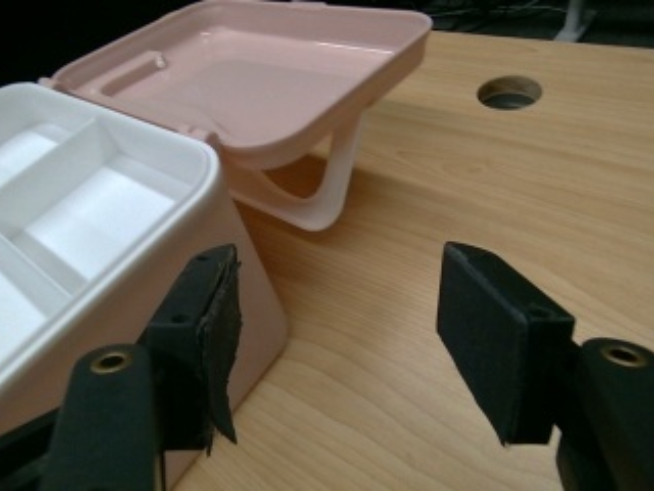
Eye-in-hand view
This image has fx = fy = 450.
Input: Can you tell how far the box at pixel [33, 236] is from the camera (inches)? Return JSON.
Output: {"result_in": 8.3}
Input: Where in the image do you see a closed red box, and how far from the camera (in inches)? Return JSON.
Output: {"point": null, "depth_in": null}
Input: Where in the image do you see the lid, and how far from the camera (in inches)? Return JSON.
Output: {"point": [250, 70], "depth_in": 12.4}
